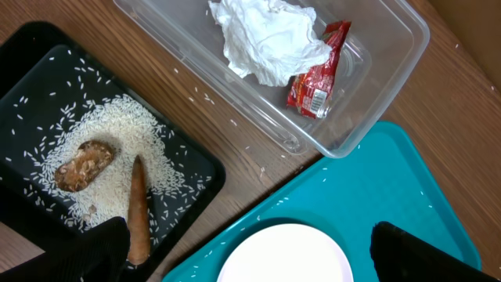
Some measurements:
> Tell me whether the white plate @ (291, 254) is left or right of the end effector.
right
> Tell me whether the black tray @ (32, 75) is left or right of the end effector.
left
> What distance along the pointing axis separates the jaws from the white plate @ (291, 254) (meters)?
about 0.168 meters
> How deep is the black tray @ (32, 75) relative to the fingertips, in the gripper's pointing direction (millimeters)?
about 224 millimeters
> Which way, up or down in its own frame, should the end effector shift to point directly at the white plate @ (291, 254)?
down
